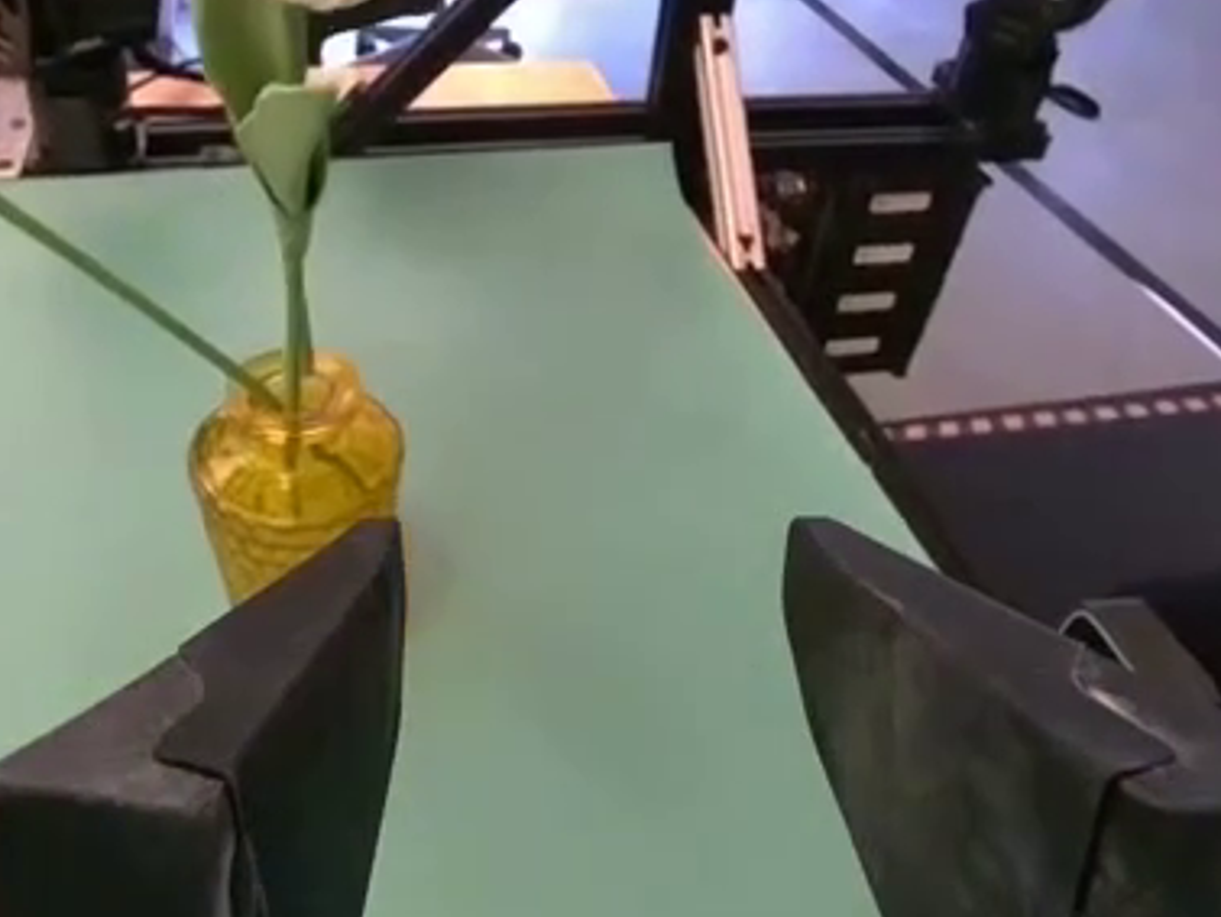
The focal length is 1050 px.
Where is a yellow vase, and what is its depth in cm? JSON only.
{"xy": [289, 490], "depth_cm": 34.0}
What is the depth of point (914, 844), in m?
0.079
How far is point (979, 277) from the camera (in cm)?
218.1
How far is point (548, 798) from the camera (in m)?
0.344
